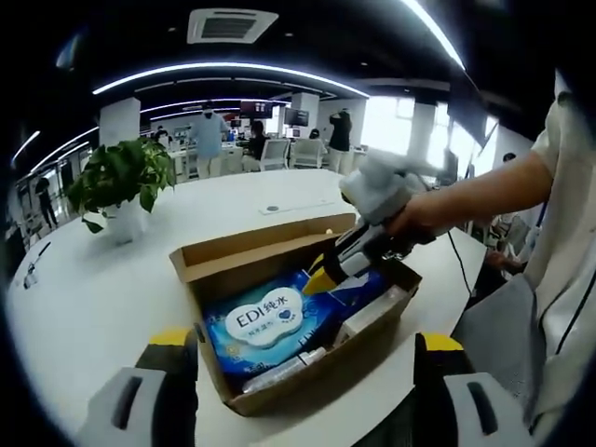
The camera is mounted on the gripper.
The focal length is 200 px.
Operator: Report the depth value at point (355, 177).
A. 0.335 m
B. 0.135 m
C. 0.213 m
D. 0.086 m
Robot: C
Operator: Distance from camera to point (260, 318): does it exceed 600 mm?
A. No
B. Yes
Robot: A
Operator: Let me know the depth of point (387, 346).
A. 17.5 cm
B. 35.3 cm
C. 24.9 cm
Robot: C
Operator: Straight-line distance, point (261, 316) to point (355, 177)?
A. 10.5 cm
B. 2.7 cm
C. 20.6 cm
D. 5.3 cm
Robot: C
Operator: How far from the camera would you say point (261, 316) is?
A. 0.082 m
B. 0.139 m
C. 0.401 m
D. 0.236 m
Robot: D
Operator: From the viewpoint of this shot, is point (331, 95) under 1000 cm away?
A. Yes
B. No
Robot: A
